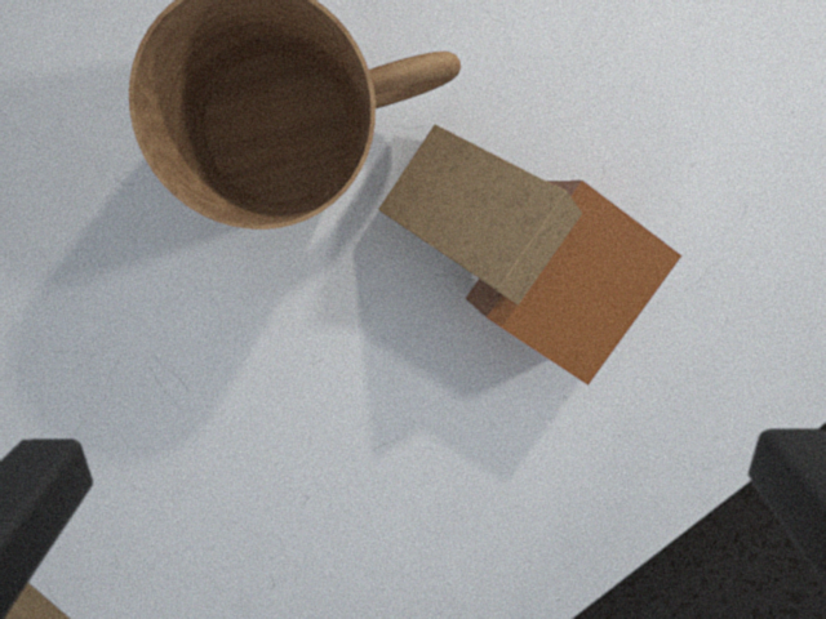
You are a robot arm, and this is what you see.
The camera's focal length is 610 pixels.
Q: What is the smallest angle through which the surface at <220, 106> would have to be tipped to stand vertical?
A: 90 degrees
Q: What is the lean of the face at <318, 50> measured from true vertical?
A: 7 degrees
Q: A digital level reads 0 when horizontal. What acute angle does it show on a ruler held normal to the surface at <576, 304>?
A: 90 degrees
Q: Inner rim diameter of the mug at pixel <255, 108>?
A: 8.1 centimeters
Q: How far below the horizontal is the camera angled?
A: 77 degrees
